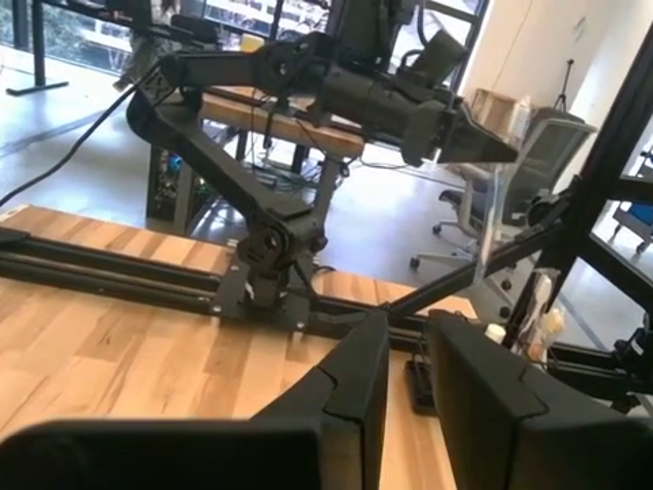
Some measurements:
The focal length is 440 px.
Depth-wise, the surface at <325, 67> or the surface at <287, 240>: which comes first? surface at <325, 67>
Please tell me the depth of the surface at <634, 233> as seen from the camera. Give it in meters. Digits only. 4.07
Find the distance between the surface at <325, 67> and the surface at <456, 334>. Give it in meters. Digits only. 0.42
Tell me: the surface at <17, 63> or the surface at <456, 334>, which is nearer the camera? surface at <456, 334>
How far apart are the surface at <562, 82> and the surface at <287, 240> in real space, point to point, in meters? Digits only. 4.39
Give me the depth of the surface at <76, 207>. Give it in meters. Digits only. 2.48
What's the distance to the surface at <562, 82> from the camera position, in meters? Digits only. 3.96
